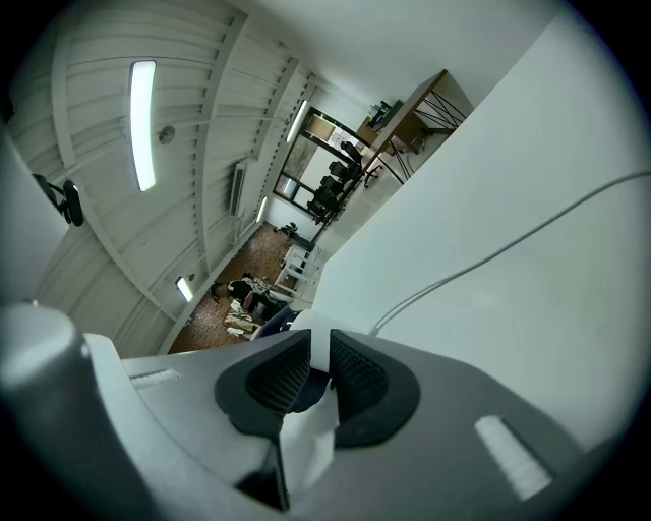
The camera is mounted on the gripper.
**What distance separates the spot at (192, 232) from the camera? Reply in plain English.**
I'd say 2.65 m.

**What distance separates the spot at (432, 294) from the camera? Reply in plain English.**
I'd say 0.14 m.

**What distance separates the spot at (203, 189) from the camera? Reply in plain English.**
I'd say 2.08 m.

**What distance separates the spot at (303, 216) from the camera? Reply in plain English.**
I'd say 4.80 m.

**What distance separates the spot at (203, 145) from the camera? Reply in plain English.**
I'd say 1.53 m.

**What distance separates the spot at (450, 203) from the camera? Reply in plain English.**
I'd say 0.17 m.

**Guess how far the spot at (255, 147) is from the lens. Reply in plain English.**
About 3.01 m.

